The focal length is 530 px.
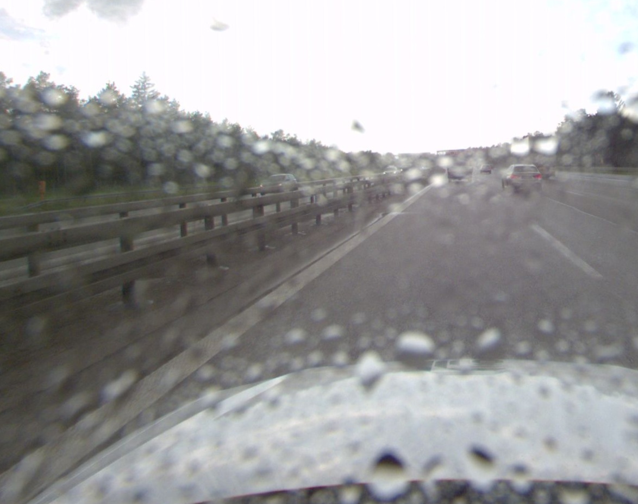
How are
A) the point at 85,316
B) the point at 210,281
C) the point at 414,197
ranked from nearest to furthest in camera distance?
1. the point at 85,316
2. the point at 210,281
3. the point at 414,197

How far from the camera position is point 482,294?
6.13 meters

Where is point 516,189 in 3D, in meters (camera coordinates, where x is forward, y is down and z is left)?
(24.56, -2.85, -9.74)

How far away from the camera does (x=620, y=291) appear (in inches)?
221

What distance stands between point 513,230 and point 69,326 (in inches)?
342

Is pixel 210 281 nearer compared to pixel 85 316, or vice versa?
pixel 85 316

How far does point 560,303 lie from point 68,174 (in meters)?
78.8

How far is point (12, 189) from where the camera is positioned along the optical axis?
2638 inches

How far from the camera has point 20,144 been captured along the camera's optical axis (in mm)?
72241

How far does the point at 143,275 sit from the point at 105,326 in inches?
23.6

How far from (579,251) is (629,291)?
297 centimetres

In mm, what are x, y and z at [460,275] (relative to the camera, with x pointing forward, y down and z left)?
(7100, 338, -1950)

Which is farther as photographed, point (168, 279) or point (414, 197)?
point (414, 197)

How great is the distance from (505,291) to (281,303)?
2.57 m

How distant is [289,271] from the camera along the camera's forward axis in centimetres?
789

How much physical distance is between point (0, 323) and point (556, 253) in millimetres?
7011

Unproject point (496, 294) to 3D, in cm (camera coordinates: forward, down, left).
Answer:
(605, 52, -209)

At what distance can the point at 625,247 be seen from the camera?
27.0 ft

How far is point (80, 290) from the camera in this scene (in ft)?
18.3

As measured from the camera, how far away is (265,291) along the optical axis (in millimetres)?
7100

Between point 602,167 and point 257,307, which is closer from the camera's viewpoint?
point 257,307

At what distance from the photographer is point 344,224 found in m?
14.2

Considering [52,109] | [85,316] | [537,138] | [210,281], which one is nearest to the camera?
[85,316]
